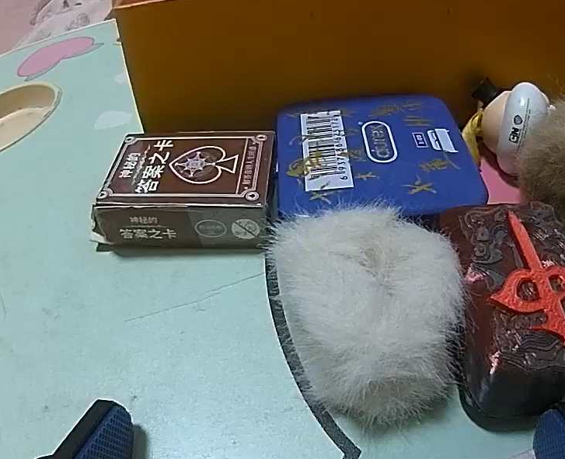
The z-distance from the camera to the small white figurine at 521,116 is 6.1 in.
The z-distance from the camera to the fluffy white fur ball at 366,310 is 4.2 in.
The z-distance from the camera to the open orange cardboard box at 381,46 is 6.8 in.
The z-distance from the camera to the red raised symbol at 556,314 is 3.9 in.
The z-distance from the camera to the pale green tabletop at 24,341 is 5.3 in.
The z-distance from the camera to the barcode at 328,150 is 6.1 in.
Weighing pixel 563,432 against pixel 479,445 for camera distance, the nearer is pixel 563,432.
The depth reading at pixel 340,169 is 5.8 in.
